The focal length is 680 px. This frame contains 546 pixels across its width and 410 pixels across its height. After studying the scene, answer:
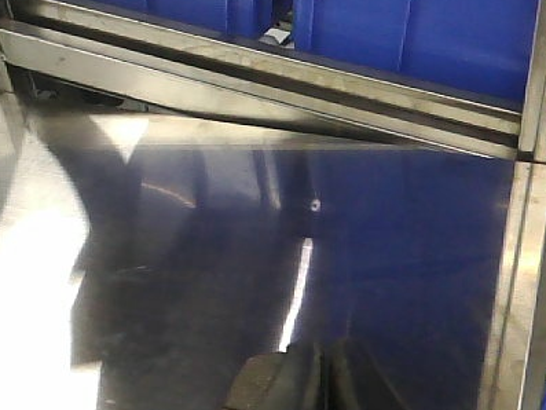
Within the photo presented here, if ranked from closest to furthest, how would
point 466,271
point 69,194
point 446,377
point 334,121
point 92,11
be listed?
1. point 446,377
2. point 466,271
3. point 69,194
4. point 334,121
5. point 92,11

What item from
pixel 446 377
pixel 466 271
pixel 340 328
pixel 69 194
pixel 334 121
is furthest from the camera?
pixel 334 121

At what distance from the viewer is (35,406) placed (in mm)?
416

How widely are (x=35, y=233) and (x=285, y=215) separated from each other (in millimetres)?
203

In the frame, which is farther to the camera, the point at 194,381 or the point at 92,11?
the point at 92,11

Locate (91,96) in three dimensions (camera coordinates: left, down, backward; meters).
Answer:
(0.210, -0.126, -0.817)

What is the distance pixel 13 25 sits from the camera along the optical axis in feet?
2.573

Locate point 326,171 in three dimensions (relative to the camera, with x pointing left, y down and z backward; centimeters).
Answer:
(-5.0, -3.1, -62.7)

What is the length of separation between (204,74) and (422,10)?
0.775 feet

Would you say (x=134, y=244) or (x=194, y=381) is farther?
(x=134, y=244)

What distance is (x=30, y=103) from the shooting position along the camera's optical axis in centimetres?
79.0

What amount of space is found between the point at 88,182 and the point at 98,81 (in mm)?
182

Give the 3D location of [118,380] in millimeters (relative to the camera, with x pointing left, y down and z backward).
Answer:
(95, 109, -428)

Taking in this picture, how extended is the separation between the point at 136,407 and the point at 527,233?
31.9 cm

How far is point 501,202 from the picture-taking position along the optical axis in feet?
1.838

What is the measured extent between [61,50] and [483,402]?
586mm

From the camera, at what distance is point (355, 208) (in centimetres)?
57.2

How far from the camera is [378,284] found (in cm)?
48.7

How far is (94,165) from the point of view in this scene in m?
0.659

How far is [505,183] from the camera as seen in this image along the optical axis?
0.585 metres

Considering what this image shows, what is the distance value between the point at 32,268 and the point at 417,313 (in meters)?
0.290

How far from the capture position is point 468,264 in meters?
0.499

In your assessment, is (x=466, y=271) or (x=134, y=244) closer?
(x=466, y=271)
